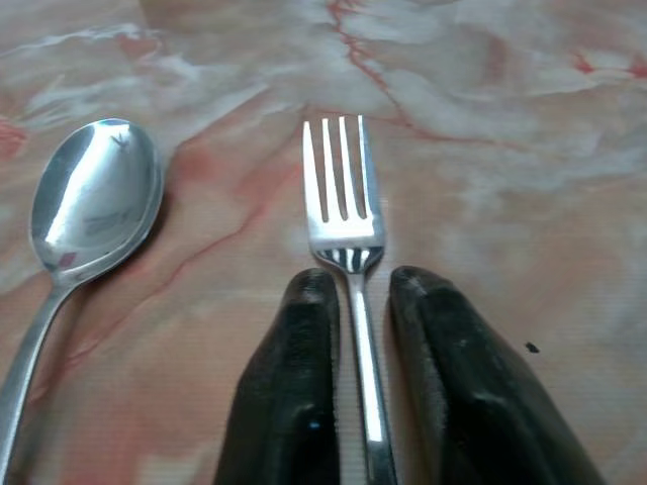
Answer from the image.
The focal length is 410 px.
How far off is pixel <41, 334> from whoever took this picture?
4.1 inches.

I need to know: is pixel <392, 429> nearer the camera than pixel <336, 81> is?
Yes.

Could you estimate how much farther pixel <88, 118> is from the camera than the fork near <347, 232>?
2.2 inches.

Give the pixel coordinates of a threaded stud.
I can't spot any threaded stud.

